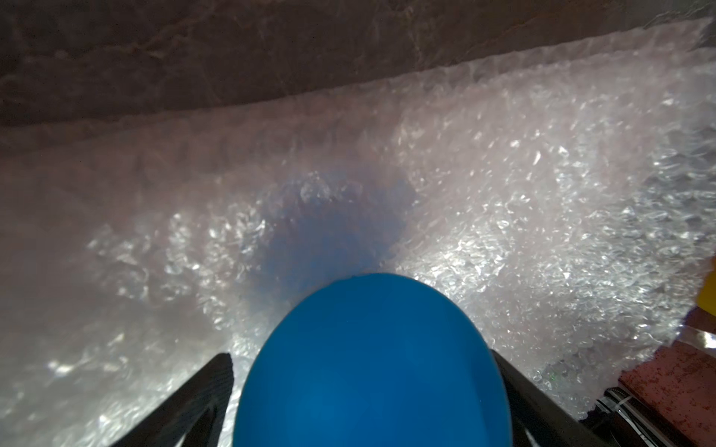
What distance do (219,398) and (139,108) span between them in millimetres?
93

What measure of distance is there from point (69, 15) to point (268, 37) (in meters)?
0.050

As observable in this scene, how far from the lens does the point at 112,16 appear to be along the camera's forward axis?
0.069m

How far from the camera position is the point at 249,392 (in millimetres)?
76

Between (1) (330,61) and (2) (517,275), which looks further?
(2) (517,275)

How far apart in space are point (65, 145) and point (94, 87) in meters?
0.020

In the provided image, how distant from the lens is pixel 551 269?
14.3 cm

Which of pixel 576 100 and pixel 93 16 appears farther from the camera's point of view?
pixel 576 100

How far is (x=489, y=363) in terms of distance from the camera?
7.4 cm

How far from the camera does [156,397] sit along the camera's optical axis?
0.360ft

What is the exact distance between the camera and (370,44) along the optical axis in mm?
92

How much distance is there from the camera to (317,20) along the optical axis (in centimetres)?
8.5

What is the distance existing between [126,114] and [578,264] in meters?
0.221

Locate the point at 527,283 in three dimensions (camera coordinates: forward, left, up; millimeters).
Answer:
(143, -99, -33)

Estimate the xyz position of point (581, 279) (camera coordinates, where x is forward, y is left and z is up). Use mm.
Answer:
(154, -139, -33)

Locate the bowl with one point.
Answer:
(371,360)

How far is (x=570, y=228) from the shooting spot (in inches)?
5.07

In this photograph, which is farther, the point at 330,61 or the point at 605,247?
the point at 605,247
